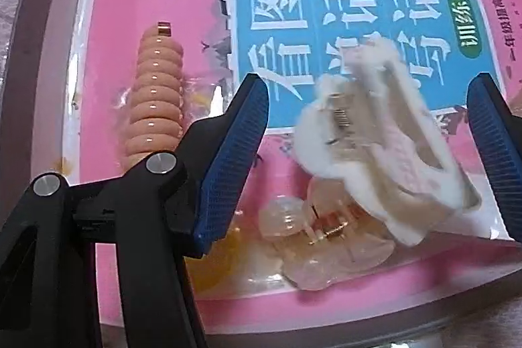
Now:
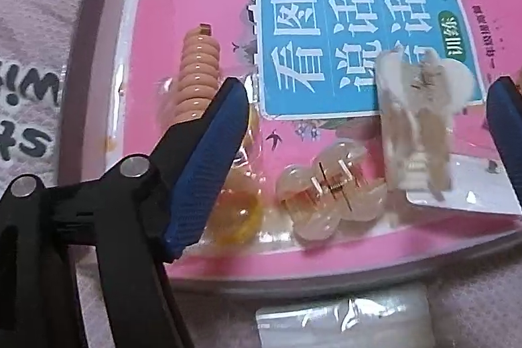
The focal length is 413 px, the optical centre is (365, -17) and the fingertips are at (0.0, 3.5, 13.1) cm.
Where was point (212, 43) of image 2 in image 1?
[172, 46]
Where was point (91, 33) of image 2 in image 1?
[36, 36]
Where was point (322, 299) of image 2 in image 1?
out of view
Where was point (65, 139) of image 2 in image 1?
[5, 164]
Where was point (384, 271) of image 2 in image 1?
[392, 322]
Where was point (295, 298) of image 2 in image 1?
out of view
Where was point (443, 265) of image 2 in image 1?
[459, 313]
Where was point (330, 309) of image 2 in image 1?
out of view
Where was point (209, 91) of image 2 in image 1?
[169, 107]
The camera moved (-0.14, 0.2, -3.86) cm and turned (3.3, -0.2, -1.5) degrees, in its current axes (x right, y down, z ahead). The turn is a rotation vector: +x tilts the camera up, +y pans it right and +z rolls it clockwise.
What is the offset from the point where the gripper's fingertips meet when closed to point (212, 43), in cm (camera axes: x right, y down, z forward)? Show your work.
In image 1: (172, 46)
Lens distortion: too large to triangulate
Depth by eye ≈ 17.1 cm
Right of the camera ≈ -6.7 cm
Down from the camera ≈ 2.6 cm
Offset = (right, down, depth) − fingertips = (-6.7, 2.6, 17.1) − (0.0, 3.5, 13.1) = (-6.7, -0.9, 4.0) cm
Would the fingertips close on that exact spot? no
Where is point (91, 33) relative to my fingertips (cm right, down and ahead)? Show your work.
In image 1: (36, 36)
Lens distortion: too large to triangulate
Depth by eye ≈ 15.7 cm
Right of the camera ≈ -12.5 cm
Down from the camera ≈ 2.2 cm
Offset = (right, down, depth) − fingertips = (-12.5, 2.2, 15.7) − (0.0, 3.5, 13.1) = (-12.5, -1.3, 2.6) cm
Would the fingertips close on that exact spot? no
